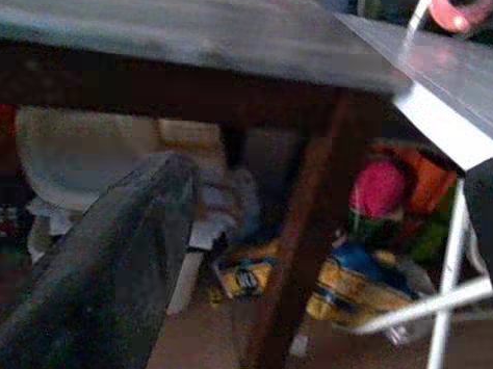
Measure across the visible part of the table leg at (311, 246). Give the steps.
True size ≈ 7.1 cm
Edge pixels: (281, 236), (329, 253)
Size in the image = √((329 − 281)² + (253 − 236)²) = 51 px
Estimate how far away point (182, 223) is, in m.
0.091
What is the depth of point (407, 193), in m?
1.034
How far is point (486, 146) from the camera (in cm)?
33.0
